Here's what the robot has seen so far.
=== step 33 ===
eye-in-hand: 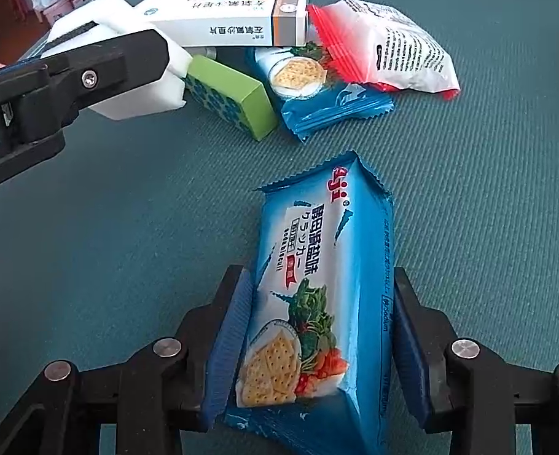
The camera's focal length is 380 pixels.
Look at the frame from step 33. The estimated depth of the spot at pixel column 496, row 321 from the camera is 11 cm.
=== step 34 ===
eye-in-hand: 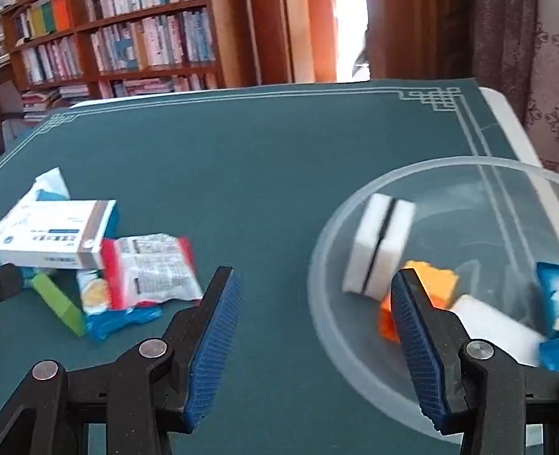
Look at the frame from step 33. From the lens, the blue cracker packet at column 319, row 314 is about 10 cm away.
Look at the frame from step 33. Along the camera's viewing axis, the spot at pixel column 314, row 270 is 11 cm out.
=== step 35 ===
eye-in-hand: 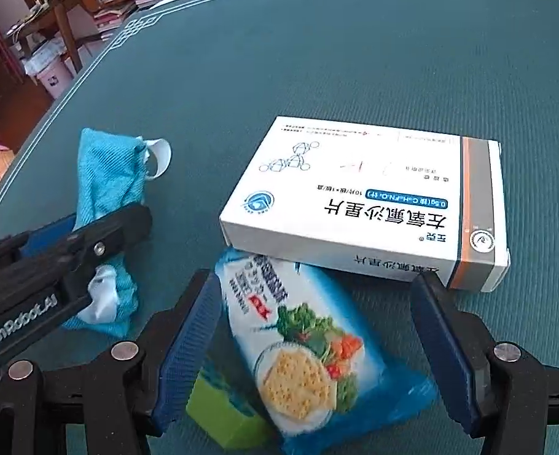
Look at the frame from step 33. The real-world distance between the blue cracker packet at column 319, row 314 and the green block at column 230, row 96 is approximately 11 cm.
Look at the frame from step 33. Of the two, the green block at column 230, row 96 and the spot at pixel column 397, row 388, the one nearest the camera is the spot at pixel column 397, row 388.
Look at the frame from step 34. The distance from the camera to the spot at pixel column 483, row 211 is 27 cm.
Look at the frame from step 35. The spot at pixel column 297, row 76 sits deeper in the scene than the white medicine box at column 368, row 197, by 11 cm.
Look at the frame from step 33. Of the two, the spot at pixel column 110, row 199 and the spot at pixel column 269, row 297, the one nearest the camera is the spot at pixel column 269, row 297.
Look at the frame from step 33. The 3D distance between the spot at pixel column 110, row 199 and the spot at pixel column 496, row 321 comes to 19 cm.
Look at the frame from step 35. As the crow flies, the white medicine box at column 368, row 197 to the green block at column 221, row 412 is 9 cm.
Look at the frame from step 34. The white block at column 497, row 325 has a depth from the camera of 17 cm.
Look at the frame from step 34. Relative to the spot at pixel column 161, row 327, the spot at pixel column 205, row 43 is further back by 103 cm.
